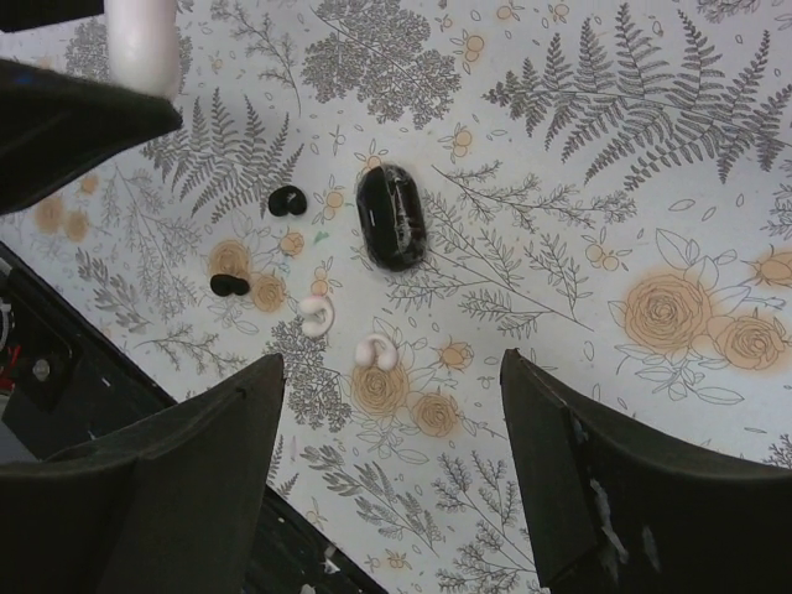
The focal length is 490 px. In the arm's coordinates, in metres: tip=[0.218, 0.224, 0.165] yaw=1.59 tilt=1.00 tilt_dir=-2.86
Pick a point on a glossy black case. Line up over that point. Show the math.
Glossy black case: at (392, 217)
Where the gripper would land: (490, 352)
Error right in the image: about -0.050 m
Error up in the image: about 0.080 m
Image right, in the arm's axes = (cos(yaw), sin(yaw)) = (cos(1.59), sin(1.59)) = (-0.019, 1.000)
Image up, in the arm's axes = (-sin(yaw), cos(yaw)) = (-1.000, -0.019)
Move = error right * image right + error up * image up = -0.050 * (-0.019, 1.000) + 0.080 * (-1.000, -0.019) = (-0.079, -0.052) m
New position = tip + move = (0.218, 0.224) + (-0.079, -0.052) = (0.139, 0.172) m
Length of the move = sqrt((-0.079)^2 + (-0.052)^2) = 0.095 m
Lined up already (within 0.02 m)? 0.095 >= 0.02, so no
